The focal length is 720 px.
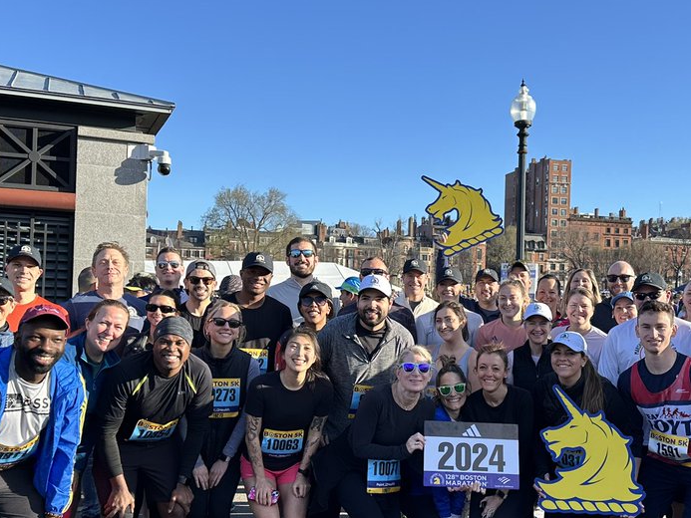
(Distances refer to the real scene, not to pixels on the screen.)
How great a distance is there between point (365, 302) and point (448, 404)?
3.36 feet

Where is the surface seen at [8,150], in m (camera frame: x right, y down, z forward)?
(-5.31, -1.69, 11.96)

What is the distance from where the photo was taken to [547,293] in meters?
7.66

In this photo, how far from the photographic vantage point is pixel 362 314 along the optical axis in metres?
5.58

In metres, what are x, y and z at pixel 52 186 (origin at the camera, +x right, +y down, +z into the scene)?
(-4.70, -1.14, 12.08)

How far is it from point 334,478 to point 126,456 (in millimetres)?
1429

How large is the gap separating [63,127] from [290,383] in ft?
28.4

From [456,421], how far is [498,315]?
2985 millimetres

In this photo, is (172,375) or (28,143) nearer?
(172,375)

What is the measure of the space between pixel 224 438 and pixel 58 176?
8202 mm

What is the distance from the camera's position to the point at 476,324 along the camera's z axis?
23.1ft

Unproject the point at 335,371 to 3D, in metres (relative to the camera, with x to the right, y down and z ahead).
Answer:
(-0.07, 0.87, 5.54)

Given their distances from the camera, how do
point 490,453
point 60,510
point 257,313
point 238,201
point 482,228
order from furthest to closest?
point 238,201 → point 482,228 → point 257,313 → point 490,453 → point 60,510

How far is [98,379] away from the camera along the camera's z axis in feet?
15.7

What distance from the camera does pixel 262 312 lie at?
6.22 m

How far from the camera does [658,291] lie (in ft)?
19.0

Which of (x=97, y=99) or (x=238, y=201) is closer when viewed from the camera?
(x=97, y=99)

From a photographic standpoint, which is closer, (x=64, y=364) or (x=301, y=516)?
(x=64, y=364)

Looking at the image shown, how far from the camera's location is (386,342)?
18.3 ft

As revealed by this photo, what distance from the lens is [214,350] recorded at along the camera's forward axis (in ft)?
17.5

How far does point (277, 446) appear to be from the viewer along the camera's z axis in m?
5.10

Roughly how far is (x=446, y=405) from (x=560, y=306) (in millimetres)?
3049

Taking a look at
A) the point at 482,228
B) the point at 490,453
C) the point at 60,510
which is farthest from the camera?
the point at 482,228
